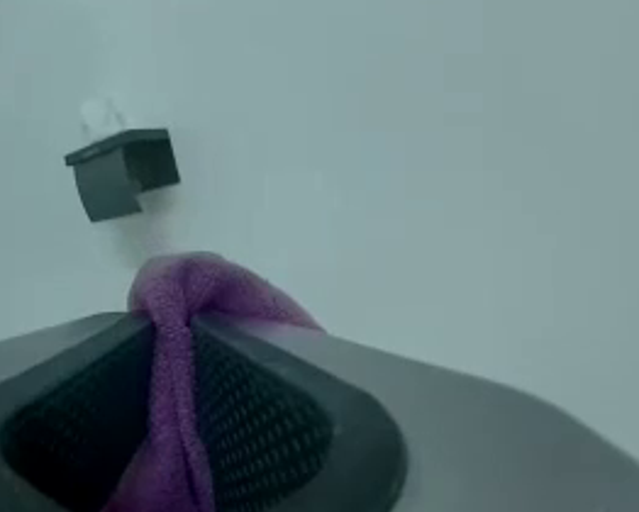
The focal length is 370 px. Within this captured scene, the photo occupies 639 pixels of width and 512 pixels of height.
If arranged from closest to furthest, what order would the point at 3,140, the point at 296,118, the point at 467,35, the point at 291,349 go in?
the point at 291,349, the point at 467,35, the point at 296,118, the point at 3,140

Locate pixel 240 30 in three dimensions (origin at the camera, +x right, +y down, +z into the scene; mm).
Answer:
(-102, -339, 484)

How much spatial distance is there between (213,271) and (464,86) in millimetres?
457

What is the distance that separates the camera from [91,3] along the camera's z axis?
52.0 cm

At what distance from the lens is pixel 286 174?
1.764 feet

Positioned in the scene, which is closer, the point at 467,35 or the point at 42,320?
the point at 467,35

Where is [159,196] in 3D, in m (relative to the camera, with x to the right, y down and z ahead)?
(-0.276, -0.096, 0.606)

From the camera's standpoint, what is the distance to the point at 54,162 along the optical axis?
65.4 centimetres

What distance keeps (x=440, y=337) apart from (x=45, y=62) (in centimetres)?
93.9

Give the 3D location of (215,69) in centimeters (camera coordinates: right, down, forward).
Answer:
(-15.0, -28.9, 51.3)

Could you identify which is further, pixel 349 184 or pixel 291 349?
pixel 349 184

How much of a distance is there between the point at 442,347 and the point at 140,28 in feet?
2.340

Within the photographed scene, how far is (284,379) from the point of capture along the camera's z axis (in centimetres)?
8.1

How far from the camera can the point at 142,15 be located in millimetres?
507

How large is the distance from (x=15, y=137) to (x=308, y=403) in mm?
996

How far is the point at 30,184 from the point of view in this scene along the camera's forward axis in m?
0.697

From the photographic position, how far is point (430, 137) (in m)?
0.480

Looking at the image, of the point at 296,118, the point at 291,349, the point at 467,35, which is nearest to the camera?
the point at 291,349

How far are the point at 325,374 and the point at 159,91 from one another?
613mm

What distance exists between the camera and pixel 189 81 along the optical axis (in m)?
0.528

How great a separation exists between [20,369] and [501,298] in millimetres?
546

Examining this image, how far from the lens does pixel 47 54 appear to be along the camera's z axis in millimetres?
581

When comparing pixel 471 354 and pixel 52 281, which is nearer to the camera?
pixel 471 354
